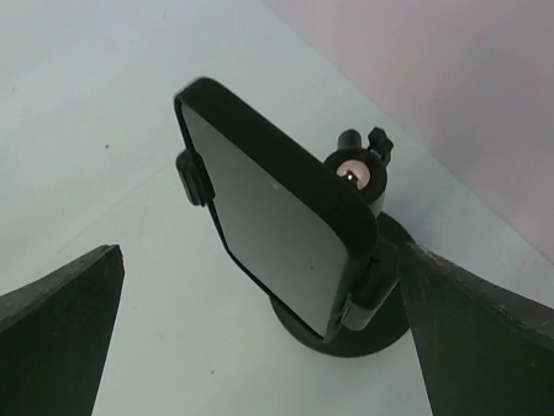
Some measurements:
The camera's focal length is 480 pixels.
From the tips of the fingers, how far forward along the approach axis is the phone?
15 mm
How much do the fingers need to go left or right to get in line with the phone?
left by 2 mm
